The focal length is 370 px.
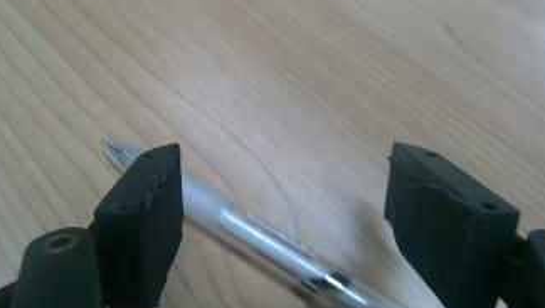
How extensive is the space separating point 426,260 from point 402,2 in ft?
0.40

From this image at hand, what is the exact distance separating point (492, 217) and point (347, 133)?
2.86 inches

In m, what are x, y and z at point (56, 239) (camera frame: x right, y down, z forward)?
(-0.039, 0.015, 0.064)

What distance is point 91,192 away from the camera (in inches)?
5.08

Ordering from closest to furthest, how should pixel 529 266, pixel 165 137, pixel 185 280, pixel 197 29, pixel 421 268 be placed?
1. pixel 529 266
2. pixel 421 268
3. pixel 185 280
4. pixel 165 137
5. pixel 197 29

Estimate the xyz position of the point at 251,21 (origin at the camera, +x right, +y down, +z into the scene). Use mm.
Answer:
(-10, -59, 160)

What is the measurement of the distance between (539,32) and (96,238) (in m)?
0.18

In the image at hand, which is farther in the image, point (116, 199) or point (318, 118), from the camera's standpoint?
point (318, 118)

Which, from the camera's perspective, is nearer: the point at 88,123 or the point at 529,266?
the point at 529,266

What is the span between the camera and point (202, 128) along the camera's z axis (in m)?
0.14

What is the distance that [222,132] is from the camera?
138mm

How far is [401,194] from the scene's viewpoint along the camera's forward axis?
0.296 feet

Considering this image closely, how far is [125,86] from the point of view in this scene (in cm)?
14.8

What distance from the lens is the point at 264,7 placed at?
0.537 ft

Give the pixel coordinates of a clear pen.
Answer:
[268, 238]

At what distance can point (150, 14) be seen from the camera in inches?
6.48

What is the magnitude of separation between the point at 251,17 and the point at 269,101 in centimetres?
4.5

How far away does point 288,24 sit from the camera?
0.16m
